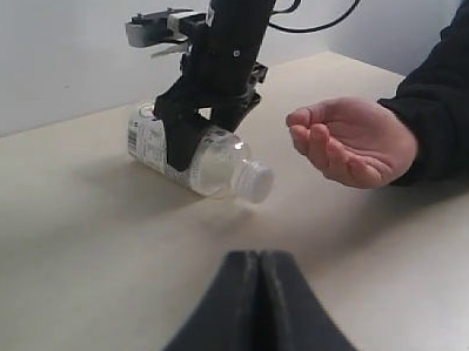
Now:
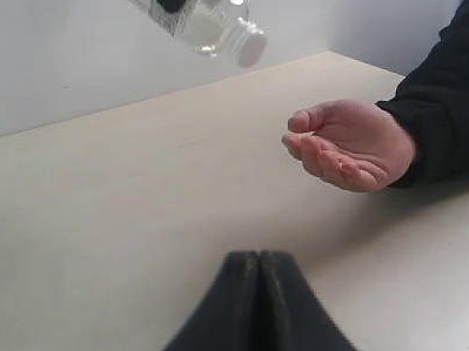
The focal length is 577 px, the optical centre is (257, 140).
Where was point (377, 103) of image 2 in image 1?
[379, 101]
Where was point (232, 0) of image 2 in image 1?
moved
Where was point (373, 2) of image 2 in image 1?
[373, 2]
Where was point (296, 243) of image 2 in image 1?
[297, 243]
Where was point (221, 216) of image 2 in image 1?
[222, 216]
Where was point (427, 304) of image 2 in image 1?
[427, 304]
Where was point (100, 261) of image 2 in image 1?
[101, 260]
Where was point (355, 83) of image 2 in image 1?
[355, 83]
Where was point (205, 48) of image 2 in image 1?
moved
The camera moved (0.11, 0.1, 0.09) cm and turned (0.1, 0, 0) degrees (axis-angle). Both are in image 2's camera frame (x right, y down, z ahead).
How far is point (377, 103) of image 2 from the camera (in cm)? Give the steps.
In image 1: (379, 101)
Lens distortion: small
Corrected for the turn = (379, 101) rotated by (-0.1, 0, 0) degrees = (379, 102)
Shift in x = 379 − 377 = 2 px, too small to triangulate
Depth ≈ 62.1 cm
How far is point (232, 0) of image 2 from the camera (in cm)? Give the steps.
In image 1: it moved, so can't triangulate
Depth ≈ 44.7 cm
